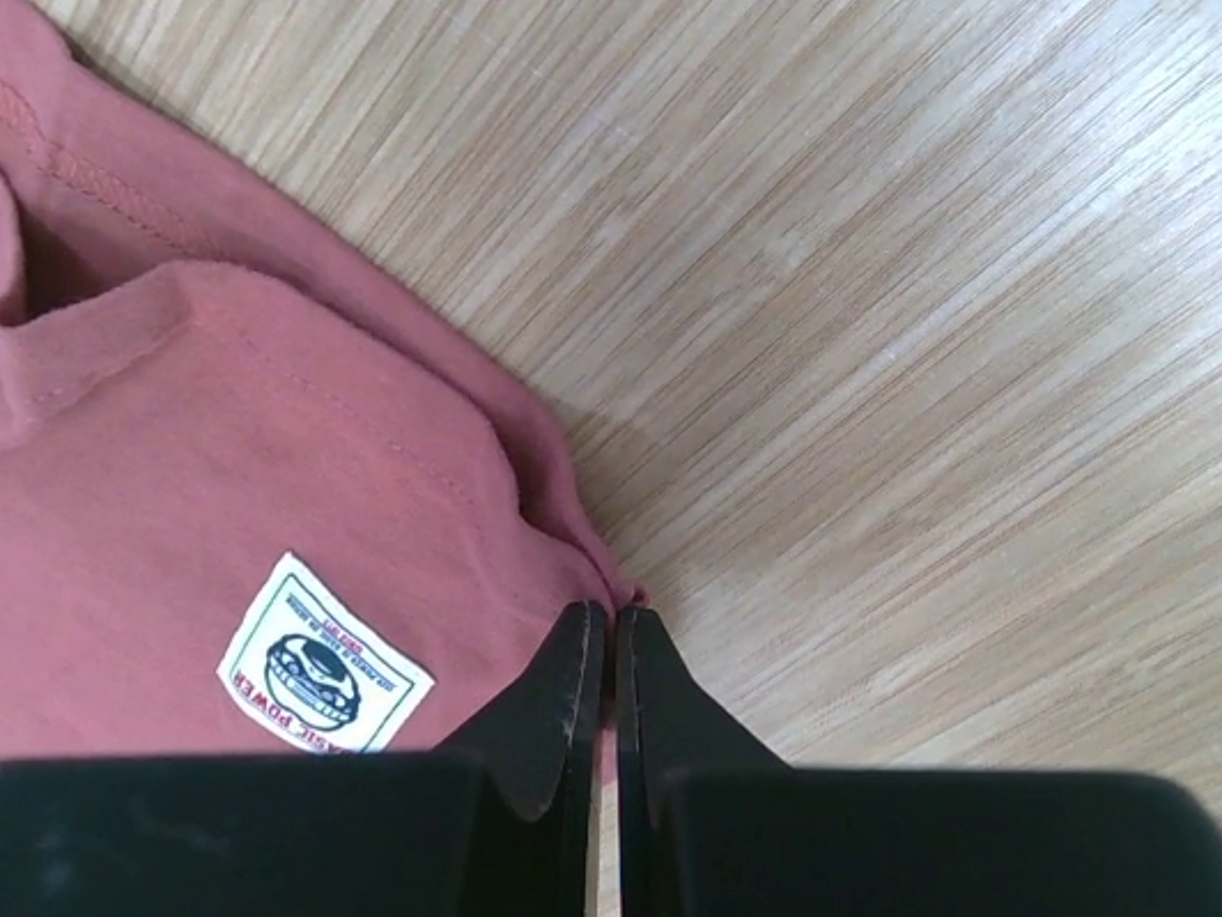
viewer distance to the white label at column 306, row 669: 185 mm
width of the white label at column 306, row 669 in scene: 39 mm
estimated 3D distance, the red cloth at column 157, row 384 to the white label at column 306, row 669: 63 mm
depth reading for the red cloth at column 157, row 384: 163 mm
